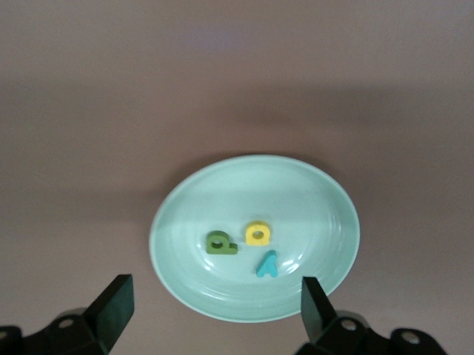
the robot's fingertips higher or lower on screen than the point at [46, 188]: lower
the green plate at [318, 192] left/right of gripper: right
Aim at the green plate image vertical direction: up
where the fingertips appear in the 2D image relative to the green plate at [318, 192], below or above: below
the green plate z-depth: 27 cm
